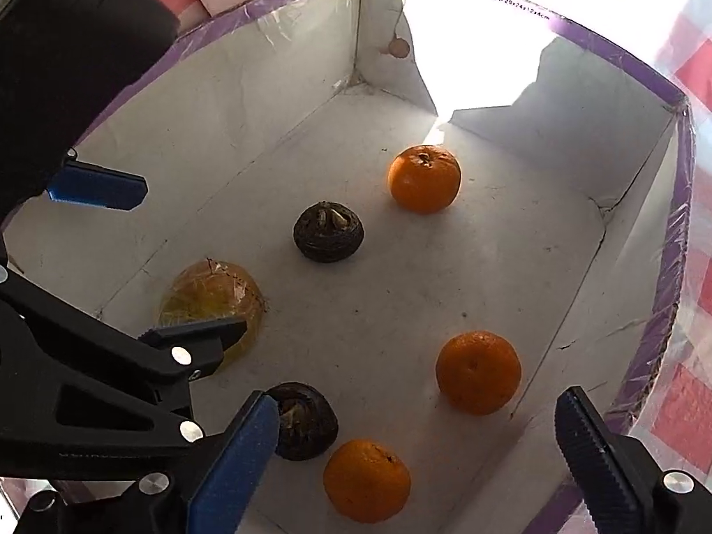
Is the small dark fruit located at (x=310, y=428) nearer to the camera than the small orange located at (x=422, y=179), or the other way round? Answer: small dark fruit
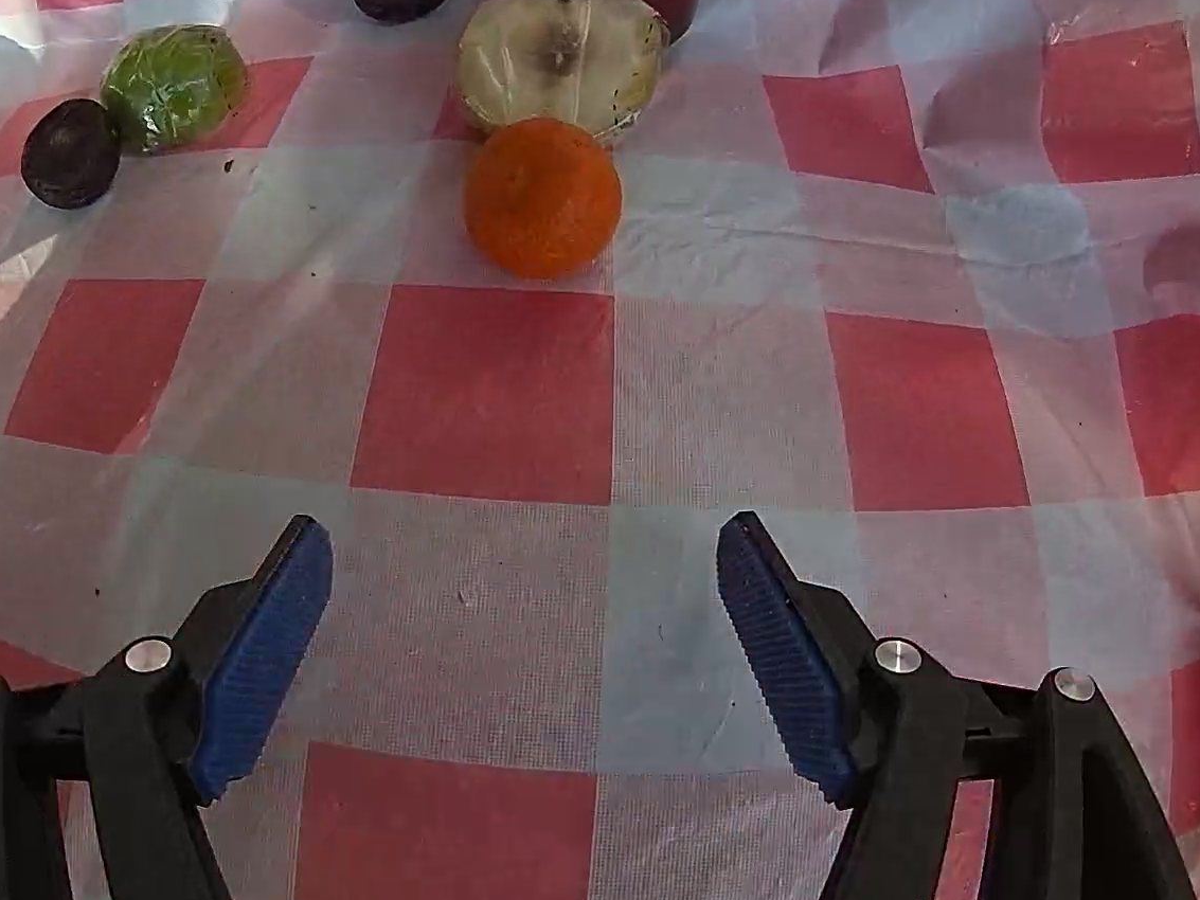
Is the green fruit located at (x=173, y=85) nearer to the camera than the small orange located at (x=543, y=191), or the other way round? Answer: small orange
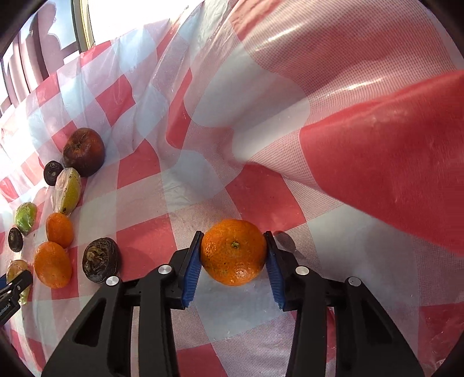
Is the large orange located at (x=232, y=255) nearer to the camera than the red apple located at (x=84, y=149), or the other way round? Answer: large orange
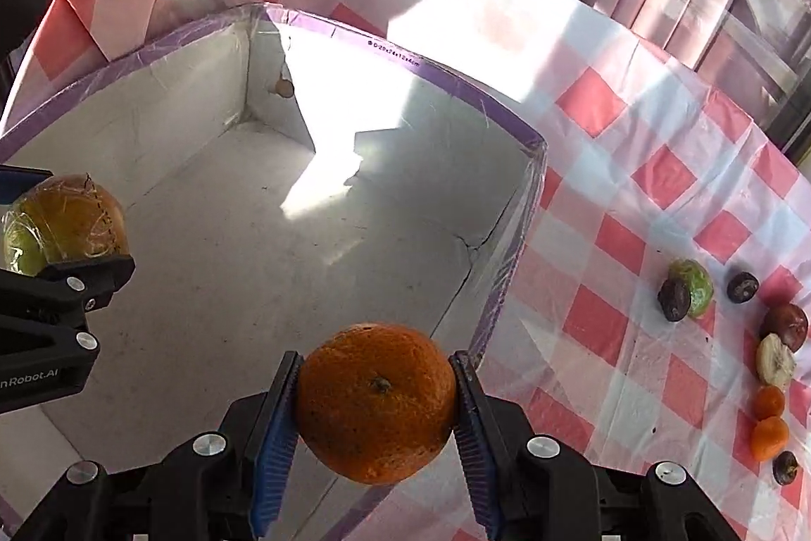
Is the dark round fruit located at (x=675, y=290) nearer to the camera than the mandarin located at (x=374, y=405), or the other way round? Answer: mandarin
